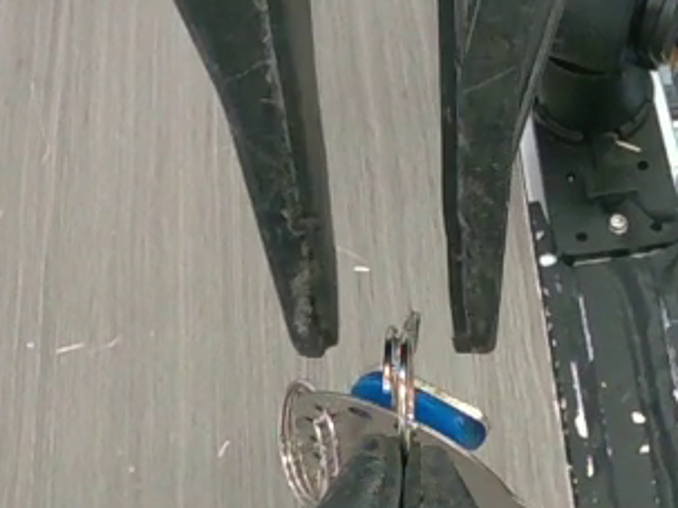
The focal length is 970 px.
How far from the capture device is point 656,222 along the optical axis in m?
0.51

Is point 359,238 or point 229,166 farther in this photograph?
point 229,166

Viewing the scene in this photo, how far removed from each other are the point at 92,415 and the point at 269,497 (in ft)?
0.37

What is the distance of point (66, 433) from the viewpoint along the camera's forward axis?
530 mm

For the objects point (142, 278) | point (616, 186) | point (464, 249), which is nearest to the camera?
point (464, 249)

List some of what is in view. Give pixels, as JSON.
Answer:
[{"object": "keyring", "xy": [312, 437]}]

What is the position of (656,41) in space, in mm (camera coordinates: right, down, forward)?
(149, -99, 452)

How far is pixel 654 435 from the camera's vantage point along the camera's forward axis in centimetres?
46.3

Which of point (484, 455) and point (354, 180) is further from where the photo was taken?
point (354, 180)

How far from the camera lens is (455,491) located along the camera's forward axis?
11.7 centimetres

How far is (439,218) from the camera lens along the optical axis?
55.0 cm

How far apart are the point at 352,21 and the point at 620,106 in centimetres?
19.5

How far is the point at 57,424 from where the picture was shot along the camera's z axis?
534 mm

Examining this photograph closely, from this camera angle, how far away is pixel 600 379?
48.3cm

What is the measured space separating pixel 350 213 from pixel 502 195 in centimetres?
43.5

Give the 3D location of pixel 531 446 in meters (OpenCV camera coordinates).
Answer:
(0.097, 0.096, 0.473)

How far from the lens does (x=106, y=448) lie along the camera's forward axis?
520 mm

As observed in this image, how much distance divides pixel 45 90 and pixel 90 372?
21.1 cm
